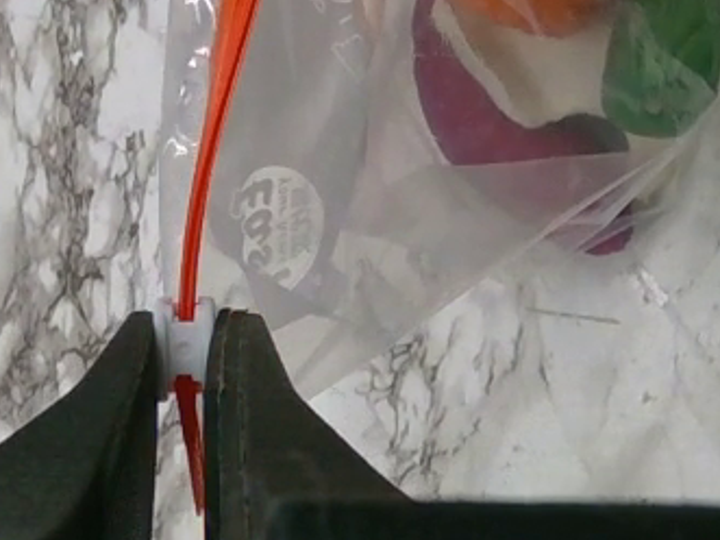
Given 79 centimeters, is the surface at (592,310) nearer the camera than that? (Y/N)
Y
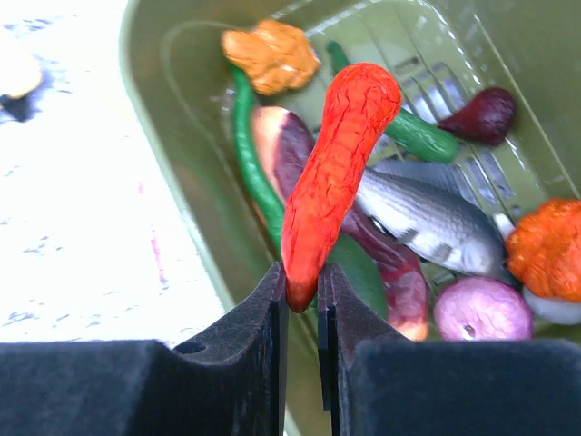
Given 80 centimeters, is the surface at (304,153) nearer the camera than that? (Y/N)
Y
